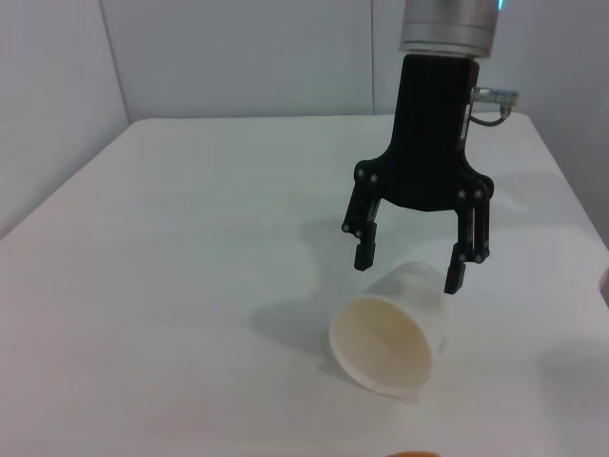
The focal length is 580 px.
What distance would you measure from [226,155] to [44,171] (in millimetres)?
224

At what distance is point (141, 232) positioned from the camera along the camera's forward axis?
60.2 cm

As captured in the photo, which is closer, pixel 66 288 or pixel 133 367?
pixel 133 367

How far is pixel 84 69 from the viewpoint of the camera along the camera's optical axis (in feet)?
2.61

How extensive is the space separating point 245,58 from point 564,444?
2.211ft

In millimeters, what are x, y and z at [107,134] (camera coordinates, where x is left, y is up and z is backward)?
(281, 142, -859)

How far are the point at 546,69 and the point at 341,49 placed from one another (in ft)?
0.93

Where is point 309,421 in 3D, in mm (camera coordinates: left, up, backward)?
(-7, -122, -372)

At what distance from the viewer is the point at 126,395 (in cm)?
40.0

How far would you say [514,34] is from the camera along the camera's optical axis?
2.582ft

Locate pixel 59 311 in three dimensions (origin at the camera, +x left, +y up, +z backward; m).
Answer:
(0.200, -0.068, -0.489)

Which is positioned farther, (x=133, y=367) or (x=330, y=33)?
(x=330, y=33)

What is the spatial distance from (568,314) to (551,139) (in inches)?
18.65

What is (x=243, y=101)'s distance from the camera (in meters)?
0.89

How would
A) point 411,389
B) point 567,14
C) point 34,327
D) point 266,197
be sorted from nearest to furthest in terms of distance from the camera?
1. point 411,389
2. point 34,327
3. point 266,197
4. point 567,14

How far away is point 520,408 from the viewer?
37.3 centimetres

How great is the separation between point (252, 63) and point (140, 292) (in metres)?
0.47

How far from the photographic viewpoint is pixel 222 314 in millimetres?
474

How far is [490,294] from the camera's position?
47.9 cm

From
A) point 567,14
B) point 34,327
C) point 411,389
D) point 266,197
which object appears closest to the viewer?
point 411,389

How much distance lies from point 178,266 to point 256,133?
0.35 m

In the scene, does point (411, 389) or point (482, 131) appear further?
point (482, 131)

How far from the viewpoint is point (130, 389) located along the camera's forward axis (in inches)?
15.97
